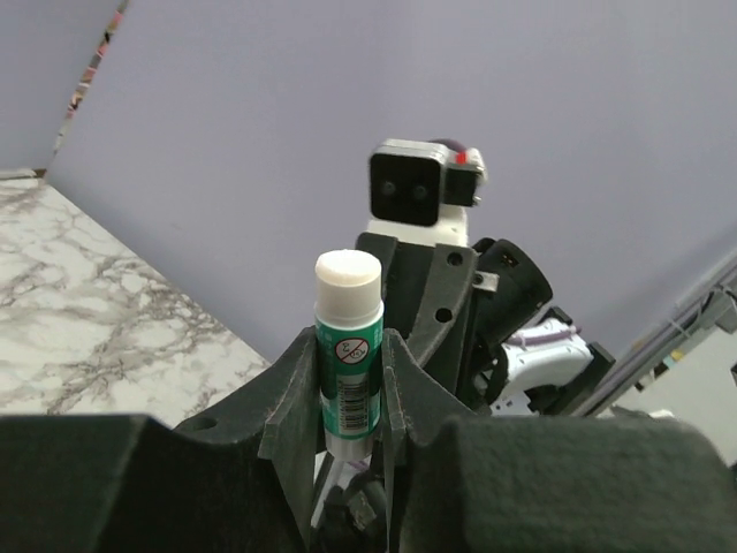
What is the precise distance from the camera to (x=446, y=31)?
686 millimetres

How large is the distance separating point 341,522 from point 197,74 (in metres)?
0.74

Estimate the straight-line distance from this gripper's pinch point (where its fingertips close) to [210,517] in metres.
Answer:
0.10

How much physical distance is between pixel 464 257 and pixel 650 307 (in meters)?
0.66

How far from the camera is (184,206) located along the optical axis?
0.83m

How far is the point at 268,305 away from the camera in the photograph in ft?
2.78

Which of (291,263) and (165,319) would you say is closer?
(165,319)

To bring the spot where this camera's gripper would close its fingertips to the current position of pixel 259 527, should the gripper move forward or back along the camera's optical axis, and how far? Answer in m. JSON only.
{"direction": "back", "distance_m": 0.080}

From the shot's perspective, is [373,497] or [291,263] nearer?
[373,497]

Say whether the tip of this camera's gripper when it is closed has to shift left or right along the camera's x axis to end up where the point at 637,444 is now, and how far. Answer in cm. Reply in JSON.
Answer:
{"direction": "right", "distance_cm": 2.6}

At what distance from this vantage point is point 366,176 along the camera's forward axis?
0.76m

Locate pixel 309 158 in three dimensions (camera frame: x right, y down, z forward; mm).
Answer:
(-108, -211, 770)

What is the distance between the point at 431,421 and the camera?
7.6 cm

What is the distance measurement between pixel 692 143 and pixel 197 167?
31.69 inches

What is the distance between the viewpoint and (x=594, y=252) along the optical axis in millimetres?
729

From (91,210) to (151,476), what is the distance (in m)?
0.98

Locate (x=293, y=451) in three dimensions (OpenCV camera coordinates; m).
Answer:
(-0.017, 0.036, 0.095)

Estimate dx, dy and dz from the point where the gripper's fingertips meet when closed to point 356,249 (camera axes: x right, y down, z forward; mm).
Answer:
(-2, -36, 86)

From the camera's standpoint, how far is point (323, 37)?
717mm

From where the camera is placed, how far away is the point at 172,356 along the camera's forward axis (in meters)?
0.69

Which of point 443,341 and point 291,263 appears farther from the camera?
point 291,263

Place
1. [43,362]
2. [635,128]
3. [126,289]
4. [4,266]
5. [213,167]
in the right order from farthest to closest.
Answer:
[213,167], [126,289], [635,128], [4,266], [43,362]

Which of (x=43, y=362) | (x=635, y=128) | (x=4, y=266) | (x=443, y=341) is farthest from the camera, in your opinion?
(x=635, y=128)

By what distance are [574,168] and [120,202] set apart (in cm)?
80.9

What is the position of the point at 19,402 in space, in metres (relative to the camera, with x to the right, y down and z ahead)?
(-0.384, 0.131, 0.485)

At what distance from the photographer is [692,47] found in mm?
636

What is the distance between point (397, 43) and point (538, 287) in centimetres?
55.3
